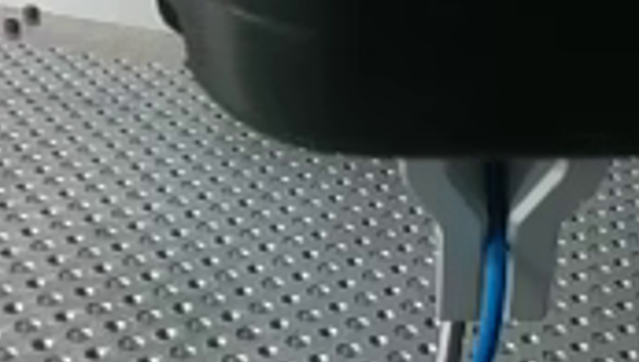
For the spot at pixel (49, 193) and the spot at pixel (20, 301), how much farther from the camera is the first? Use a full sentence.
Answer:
Along the viewing axis, the spot at pixel (49, 193) lies beyond the spot at pixel (20, 301) by 8.6 centimeters.
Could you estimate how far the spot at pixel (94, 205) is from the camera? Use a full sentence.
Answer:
The depth at the spot at pixel (94, 205) is 52.7 centimeters.
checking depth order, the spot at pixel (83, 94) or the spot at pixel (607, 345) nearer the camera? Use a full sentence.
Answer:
Of the spot at pixel (83, 94) and the spot at pixel (607, 345), the shallower in depth is the spot at pixel (607, 345).
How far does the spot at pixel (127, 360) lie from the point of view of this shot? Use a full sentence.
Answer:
In this image, the depth of the spot at pixel (127, 360) is roughly 41.5 centimeters.
